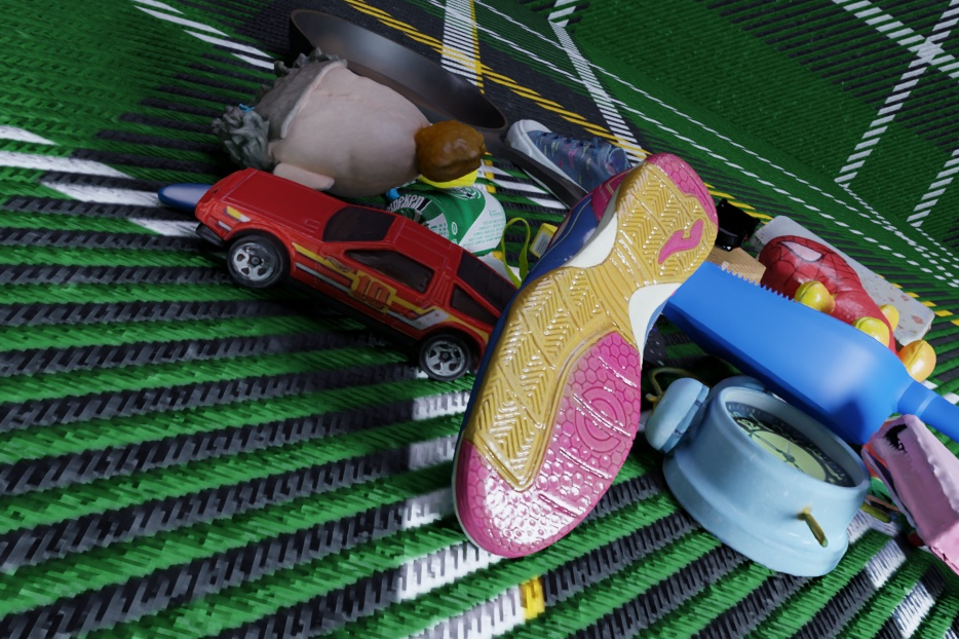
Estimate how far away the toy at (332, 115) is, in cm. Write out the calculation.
Endpoints: (229, 106), (454, 179)
Real span ≈ 15.6 cm
Apparent span = sqrt((454 - 229)^2 + (179 - 106)^2) = 237 px
Focal length ≈ 940 px
Distance = focal length * real span / apparent span = 940 * 15.6 / 237 = 61.9 cm
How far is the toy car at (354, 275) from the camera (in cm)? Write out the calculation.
Endpoints: (203, 193), (490, 336)
Real span ≈ 17.7 cm
Apparent span = sqrt((490 - 203)^2 + (336 - 193)^2) = 321 px
Distance = focal length * real span / apparent span = 940 * 17.7 / 321 = 51.8 cm
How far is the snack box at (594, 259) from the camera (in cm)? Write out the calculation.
Endpoints: (537, 234), (670, 294)
Real span ≈ 11.8 cm
Apparent span = sqrt((670 - 537)^2 + (294 - 234)^2) = 146 px
Distance = focal length * real span / apparent span = 940 * 11.8 / 146 = 76.0 cm
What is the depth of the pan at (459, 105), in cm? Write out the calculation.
Endpoints: (290, 30), (586, 190)
Real span ≈ 32.6 cm
Apparent span = sqrt((586 - 290)^2 + (190 - 30)^2) = 336 px
Distance = focal length * real span / apparent span = 940 * 32.6 / 336 = 91.2 cm
